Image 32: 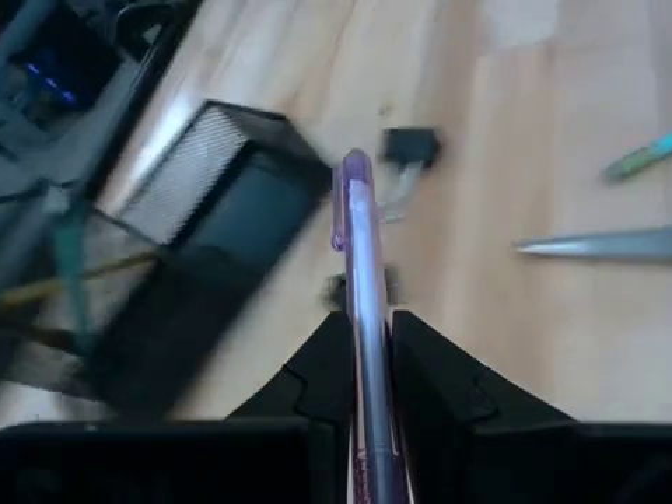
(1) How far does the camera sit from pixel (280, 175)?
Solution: 12.3 inches
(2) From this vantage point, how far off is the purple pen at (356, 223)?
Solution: 4.7 inches
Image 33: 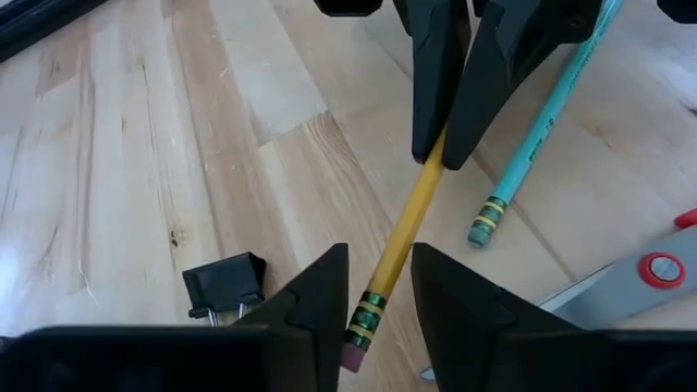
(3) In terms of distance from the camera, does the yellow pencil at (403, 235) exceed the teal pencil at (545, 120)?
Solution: no
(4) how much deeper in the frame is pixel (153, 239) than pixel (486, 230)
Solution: 2.1 inches
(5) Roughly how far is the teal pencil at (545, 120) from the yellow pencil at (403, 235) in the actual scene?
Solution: 3.5 inches
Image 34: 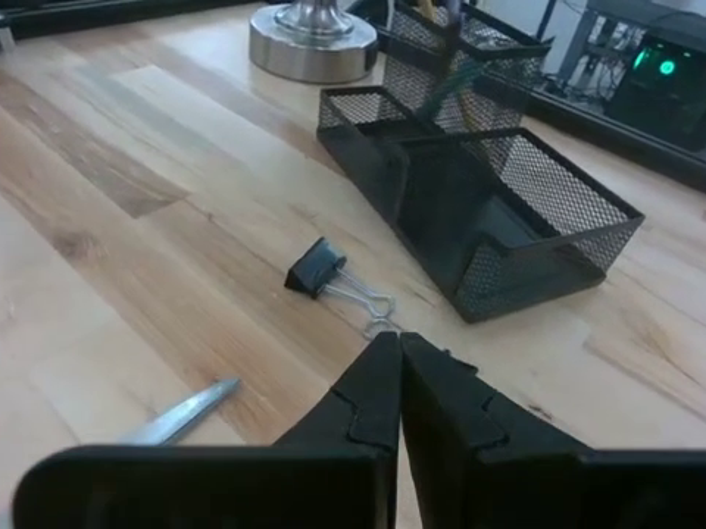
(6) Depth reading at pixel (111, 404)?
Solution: 7.6 inches
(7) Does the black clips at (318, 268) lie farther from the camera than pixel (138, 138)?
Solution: no
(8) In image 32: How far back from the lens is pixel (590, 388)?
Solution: 6.5 inches
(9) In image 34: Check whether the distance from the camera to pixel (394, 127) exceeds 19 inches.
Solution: no
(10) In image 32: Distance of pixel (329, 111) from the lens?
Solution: 12.9 inches
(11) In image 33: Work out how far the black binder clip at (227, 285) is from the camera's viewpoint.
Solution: 5.8 inches
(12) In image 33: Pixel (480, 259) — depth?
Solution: 5.2 inches
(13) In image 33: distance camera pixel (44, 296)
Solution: 7.5 inches
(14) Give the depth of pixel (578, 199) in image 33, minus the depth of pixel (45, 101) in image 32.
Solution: -116.9 inches
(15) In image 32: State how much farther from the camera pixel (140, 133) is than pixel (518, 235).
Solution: 10.1 inches
